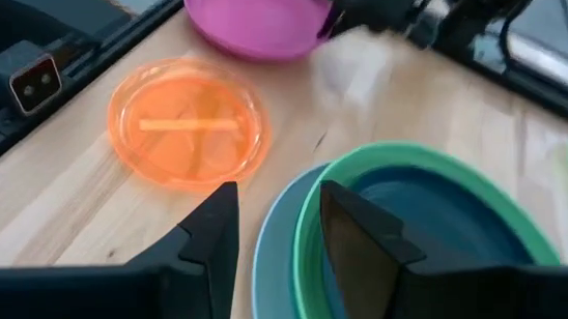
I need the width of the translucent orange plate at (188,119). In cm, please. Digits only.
15.8

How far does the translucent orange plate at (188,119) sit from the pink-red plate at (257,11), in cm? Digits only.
21.6

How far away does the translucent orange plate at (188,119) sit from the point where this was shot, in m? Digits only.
0.334

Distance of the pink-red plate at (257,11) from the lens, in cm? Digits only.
46.0

